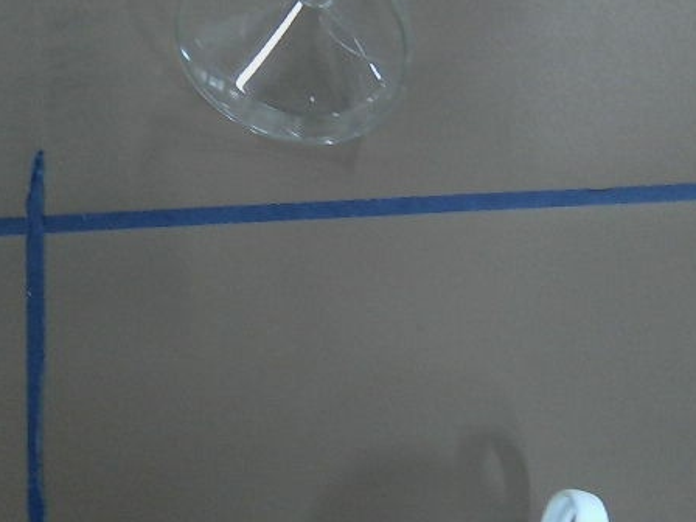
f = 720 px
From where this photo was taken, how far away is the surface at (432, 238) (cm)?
38.8 cm
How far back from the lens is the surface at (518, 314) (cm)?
38.3 cm
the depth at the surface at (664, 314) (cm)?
38.4 cm
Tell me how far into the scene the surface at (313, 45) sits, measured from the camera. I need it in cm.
40.2 cm
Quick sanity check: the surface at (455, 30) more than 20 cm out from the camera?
yes
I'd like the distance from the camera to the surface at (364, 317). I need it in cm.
38.2 cm
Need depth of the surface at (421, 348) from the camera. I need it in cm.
38.0 cm
